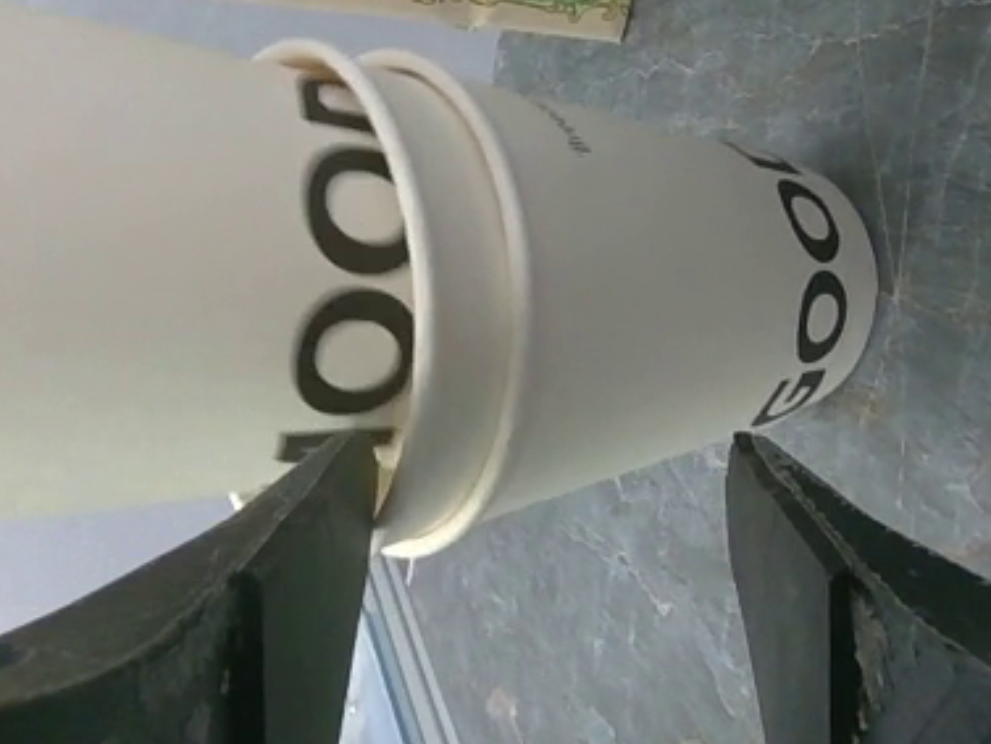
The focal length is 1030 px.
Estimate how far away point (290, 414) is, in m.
0.142
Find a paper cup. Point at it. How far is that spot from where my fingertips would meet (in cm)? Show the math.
Where the fingertips would meet: at (552, 456), depth ≈ 14.9 cm
Paper cup: at (59, 264), depth ≈ 12.3 cm
Ahead = object depth - fingertip depth = 12.3 - 14.9 = -2.6 cm
Right of the fingertips ≈ -5.9 cm
Down from the fingertips ≈ -2.7 cm
Straight-line distance = sqrt(ahead^2 + right^2 + down^2) = sqrt((-2.6)^2 + (-5.9)^2 + (-2.7)^2) = 7.0 cm
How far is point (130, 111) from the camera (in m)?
0.132
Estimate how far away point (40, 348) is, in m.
0.124
